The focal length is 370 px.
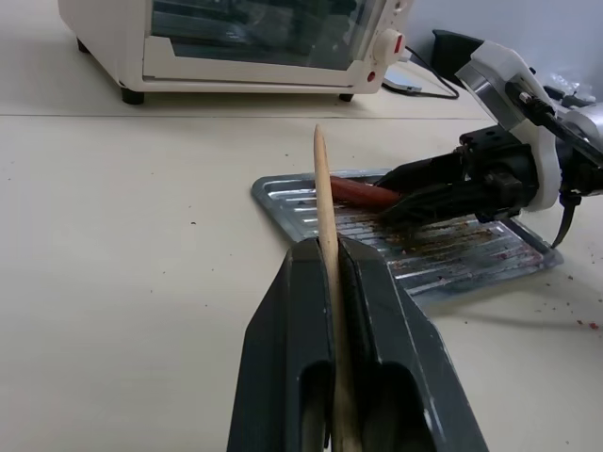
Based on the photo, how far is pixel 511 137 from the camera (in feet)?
0.843

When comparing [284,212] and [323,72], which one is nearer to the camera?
[284,212]

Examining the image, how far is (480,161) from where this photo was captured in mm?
260

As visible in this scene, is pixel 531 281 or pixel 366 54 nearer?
pixel 531 281

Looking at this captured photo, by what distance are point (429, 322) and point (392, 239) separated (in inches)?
7.94

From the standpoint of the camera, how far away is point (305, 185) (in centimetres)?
28.1

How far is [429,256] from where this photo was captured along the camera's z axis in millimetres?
258

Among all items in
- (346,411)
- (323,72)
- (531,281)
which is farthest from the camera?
(323,72)

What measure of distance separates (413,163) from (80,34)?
343 millimetres

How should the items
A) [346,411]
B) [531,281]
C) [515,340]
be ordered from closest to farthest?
[346,411], [515,340], [531,281]

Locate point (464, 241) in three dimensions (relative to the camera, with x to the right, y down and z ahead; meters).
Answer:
(0.132, 0.009, 0.286)

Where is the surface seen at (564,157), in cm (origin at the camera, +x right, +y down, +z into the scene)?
(18.7, -5.1, 25.2)

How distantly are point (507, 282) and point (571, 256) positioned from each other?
110mm

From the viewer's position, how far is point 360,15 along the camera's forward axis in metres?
0.424

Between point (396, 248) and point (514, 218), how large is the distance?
15.1 centimetres

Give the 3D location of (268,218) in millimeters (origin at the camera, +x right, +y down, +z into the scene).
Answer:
(-18, -7, 247)

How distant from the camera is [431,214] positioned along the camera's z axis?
0.855ft

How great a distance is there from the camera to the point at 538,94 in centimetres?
22.5

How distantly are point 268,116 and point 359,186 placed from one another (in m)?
0.154

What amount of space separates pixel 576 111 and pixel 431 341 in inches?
10.10

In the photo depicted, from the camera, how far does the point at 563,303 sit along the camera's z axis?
258mm

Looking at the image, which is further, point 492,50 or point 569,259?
point 569,259

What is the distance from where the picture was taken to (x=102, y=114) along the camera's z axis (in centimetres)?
29.5
